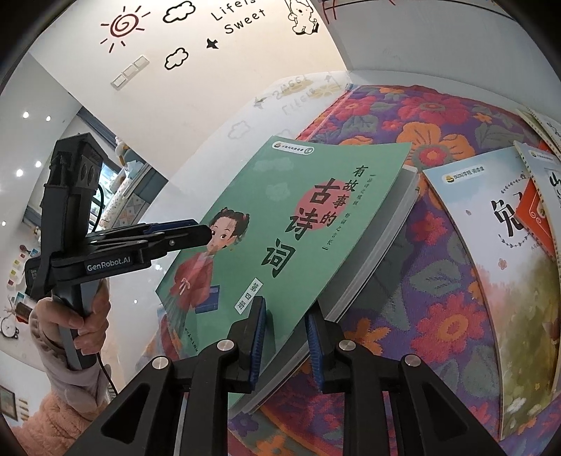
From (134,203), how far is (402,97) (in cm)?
157.9

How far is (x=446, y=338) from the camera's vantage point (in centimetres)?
8.9

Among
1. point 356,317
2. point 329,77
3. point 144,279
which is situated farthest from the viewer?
point 329,77

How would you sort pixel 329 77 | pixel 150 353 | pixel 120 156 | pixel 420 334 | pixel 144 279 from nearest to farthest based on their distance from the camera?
1. pixel 420 334
2. pixel 150 353
3. pixel 144 279
4. pixel 329 77
5. pixel 120 156

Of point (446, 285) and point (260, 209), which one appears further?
point (260, 209)

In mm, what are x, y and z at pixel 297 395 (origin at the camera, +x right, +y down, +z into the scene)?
(10, 94, 115)

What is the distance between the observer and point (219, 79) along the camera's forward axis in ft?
3.43

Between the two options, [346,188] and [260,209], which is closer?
[346,188]

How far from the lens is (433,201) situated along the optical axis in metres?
0.13

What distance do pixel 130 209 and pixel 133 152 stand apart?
0.43m

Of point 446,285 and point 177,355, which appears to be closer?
point 446,285

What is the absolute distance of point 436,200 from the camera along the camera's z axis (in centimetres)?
12.8

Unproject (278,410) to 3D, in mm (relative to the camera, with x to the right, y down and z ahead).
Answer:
(-2, 108, 114)

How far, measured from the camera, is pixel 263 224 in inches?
6.14

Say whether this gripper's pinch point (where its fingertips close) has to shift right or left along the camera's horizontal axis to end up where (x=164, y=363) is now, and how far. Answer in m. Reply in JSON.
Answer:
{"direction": "left", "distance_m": 0.043}

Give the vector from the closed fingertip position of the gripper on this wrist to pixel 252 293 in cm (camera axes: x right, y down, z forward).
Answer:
(-1.9, -0.8, 0.0)

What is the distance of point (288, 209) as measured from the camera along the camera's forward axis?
149 mm

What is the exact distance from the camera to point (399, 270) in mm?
122

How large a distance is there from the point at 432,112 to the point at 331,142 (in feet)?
0.43

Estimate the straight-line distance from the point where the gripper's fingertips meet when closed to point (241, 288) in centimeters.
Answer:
3.1

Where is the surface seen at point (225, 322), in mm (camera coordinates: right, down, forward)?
(-38, 49, 134)

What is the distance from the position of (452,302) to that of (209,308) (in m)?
0.17

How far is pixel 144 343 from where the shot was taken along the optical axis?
220 mm

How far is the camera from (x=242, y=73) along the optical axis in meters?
1.10

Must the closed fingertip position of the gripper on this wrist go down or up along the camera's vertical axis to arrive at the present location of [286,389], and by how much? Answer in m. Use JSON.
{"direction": "down", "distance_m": 0.056}

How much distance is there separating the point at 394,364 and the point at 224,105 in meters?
1.54

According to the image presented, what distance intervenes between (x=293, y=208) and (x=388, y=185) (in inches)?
2.58
